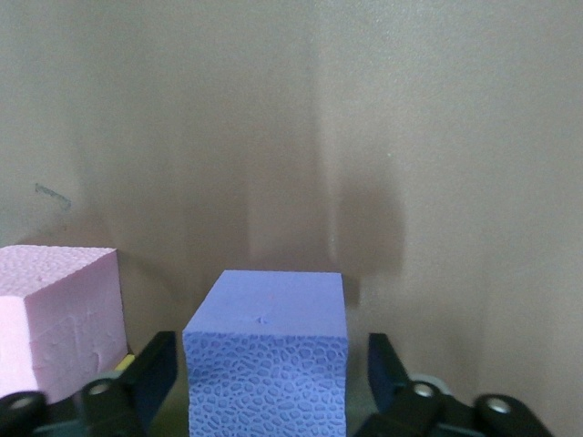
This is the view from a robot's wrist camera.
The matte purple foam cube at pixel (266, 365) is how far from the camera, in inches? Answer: 4.8 inches, roughly.
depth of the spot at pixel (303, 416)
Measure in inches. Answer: Somewhere near 5.0 inches.
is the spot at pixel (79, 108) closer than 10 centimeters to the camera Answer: No.
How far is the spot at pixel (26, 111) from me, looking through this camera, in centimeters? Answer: About 17.0 centimeters.
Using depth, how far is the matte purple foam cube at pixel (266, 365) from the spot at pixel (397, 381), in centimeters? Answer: My estimate is 4.4 centimeters.
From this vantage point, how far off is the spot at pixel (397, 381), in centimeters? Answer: 11.5 centimeters from the camera.
